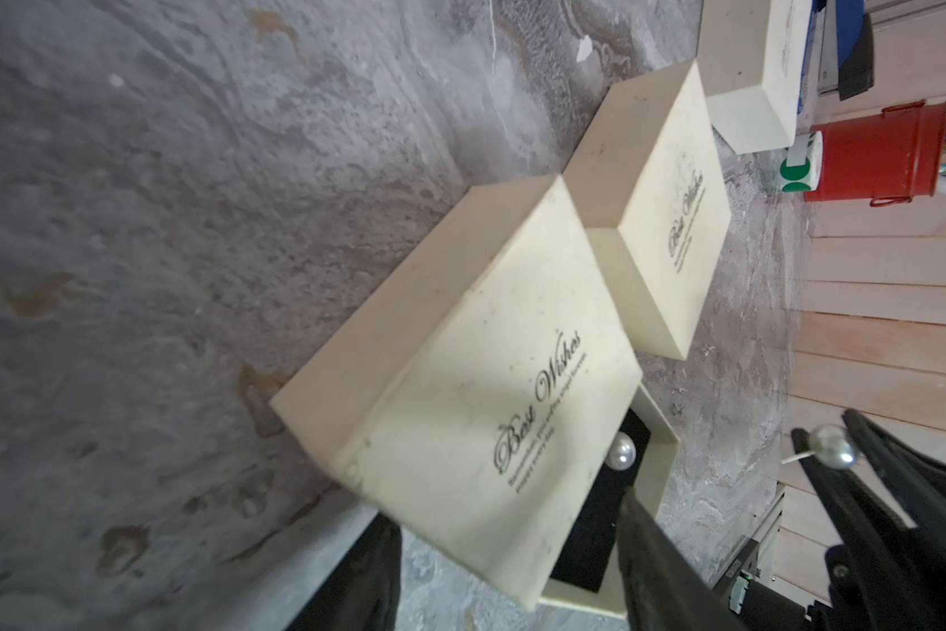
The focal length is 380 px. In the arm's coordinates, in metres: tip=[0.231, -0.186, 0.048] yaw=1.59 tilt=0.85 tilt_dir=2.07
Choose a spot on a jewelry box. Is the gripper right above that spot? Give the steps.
Jewelry box: pixel (476, 336)
Going straight down, the gripper lands at: (510, 515)
Offset right in the picture ≈ -0.014 m
Offset up in the picture ≈ 0.045 m
Picture right, in the arm's axes = (cos(yaw), sin(yaw)) = (cos(1.59), sin(1.59)) = (-0.019, 1.000)
Picture up, in the arm's axes = (-sin(yaw), cos(yaw)) = (-1.000, -0.019)
Move = offset right * picture right + offset up * picture up = -0.014 * (-0.019, 1.000) + 0.045 * (-1.000, -0.019) = (-0.045, -0.015) m
Goal = tip + move = (0.231, -0.186) + (-0.045, -0.015) = (0.186, -0.201) m
Distance to move = sqrt((-0.045)^2 + (-0.015)^2) = 0.047 m
Lined up (within 0.02 m)? 0.047 >= 0.02, so no
